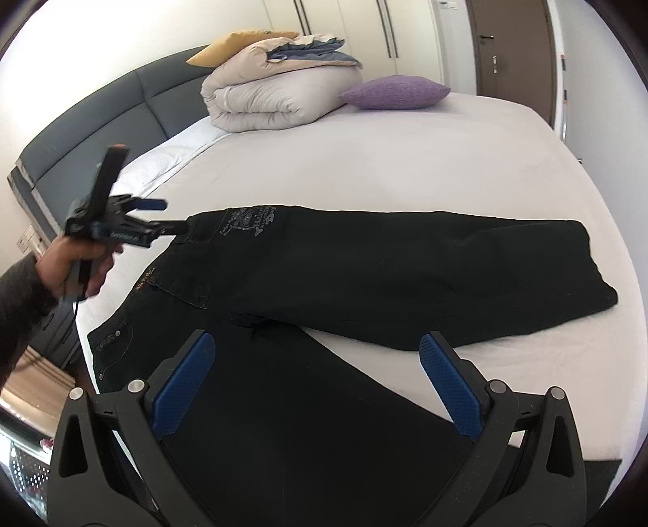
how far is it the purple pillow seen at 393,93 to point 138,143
147.7 centimeters
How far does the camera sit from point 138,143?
112.2 centimeters
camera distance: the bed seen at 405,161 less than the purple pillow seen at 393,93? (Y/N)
Y
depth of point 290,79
93.8 centimeters
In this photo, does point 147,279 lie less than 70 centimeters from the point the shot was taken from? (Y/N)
Y
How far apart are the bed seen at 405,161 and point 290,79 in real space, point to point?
81.5 centimeters
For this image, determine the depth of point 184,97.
124.6 centimeters
